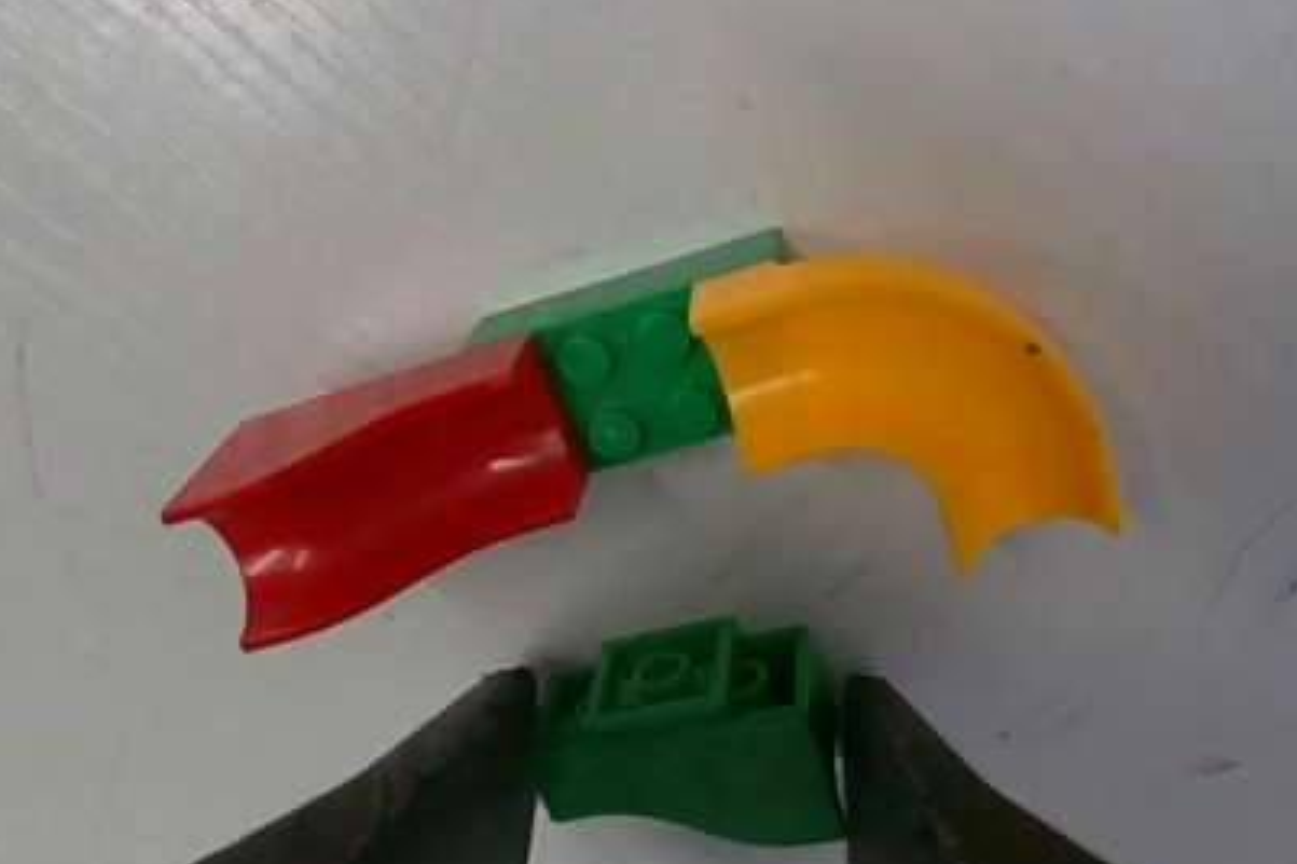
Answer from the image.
Query: Which side of the red lego located at x=350, y=493, left or right in the camera view, faces away from the green lego located at x=700, y=726?
Options: right | left
Result: left
Query: Should a gripper that must stay clear of the red lego located at x=350, y=493 avoid moving left from the green lego located at x=700, y=726, as seen by the camera?
Options: no | yes
Result: yes
